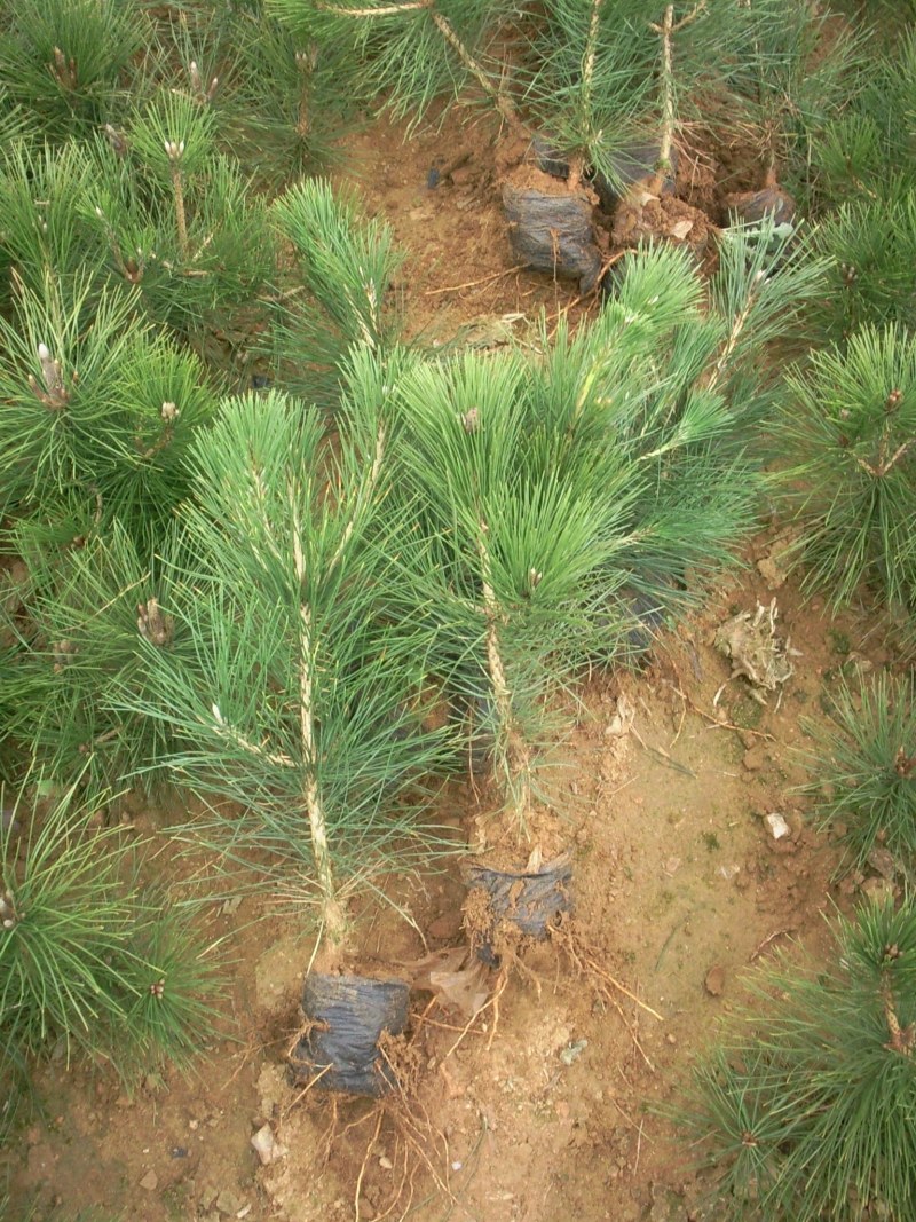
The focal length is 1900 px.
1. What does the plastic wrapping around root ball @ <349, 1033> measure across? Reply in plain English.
Close to 0.09 metres.
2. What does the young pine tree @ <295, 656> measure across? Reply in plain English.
Close to 0.22 metres.
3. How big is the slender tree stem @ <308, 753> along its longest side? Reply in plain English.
I'd say 0.31 metres.
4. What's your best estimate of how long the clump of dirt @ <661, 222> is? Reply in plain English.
Estimated 0.09 metres.
